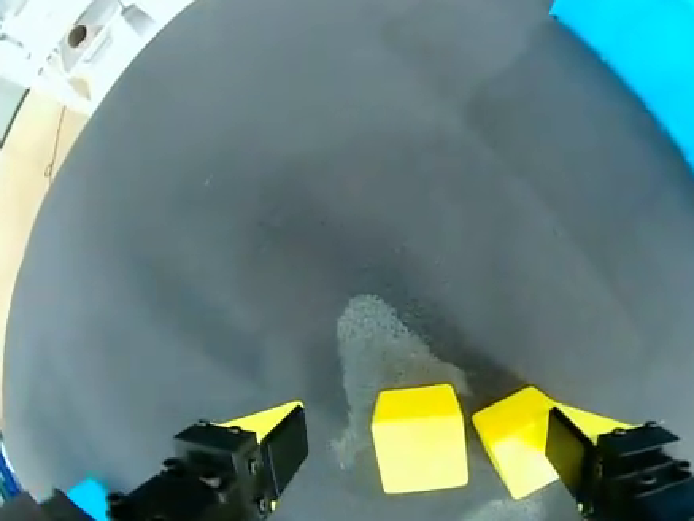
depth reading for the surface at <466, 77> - 126 millimeters
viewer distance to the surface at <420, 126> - 128 millimeters
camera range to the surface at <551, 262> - 116 millimeters
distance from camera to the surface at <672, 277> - 103 millimeters
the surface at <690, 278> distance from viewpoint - 100 millimeters
